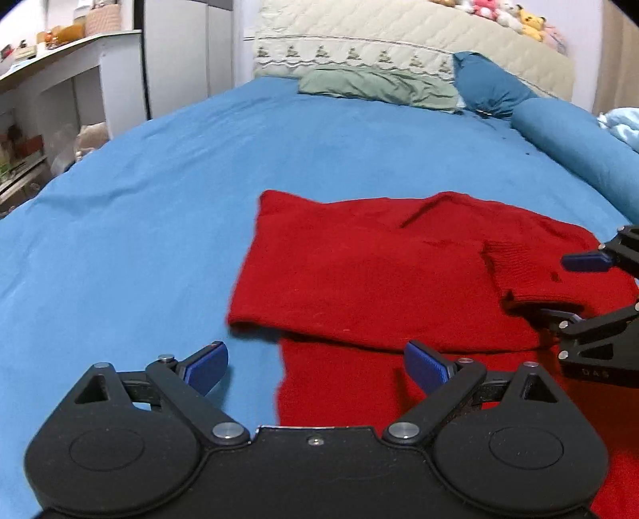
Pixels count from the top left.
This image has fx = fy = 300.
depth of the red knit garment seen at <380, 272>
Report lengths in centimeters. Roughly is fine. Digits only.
21

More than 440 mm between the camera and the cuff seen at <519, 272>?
No

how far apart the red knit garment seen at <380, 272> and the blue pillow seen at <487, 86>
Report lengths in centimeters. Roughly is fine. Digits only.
141

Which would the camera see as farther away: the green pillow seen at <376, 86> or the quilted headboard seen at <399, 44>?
quilted headboard

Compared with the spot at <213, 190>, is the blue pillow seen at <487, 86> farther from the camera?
Yes

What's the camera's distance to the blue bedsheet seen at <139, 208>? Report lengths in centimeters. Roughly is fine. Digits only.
29

